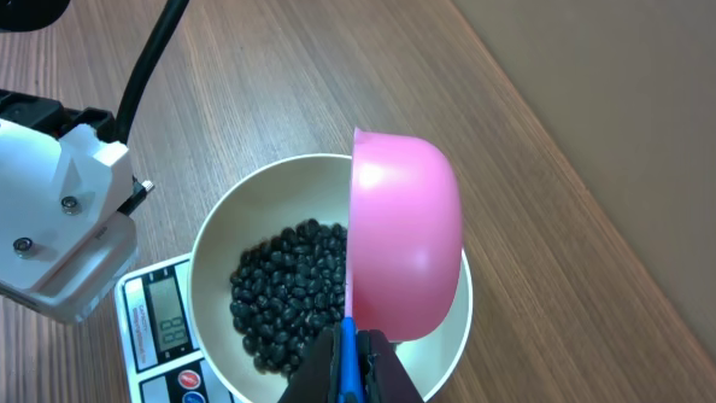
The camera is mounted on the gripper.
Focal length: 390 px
[request] What depth would a depth sensor at the camera report for the surface at <509, 192> (meters)?
[reply] Somewhere near 0.415 m.
[request] Depth reading at the surface at <602, 339> (meters)?
[reply] Looks like 0.354 m.
[request] How distant is the surface at <509, 56> from the surface at <481, 199> (meters)?
[reply] Somewhere around 0.222 m.
[request] Need the closer of the surface at <429, 234> and the surface at <509, 56> to the camera.
[reply] The surface at <429, 234>, it seems.
[request] Let me know the depth of the surface at <285, 100>. Measure in meters.
[reply] It's about 0.417 m away.
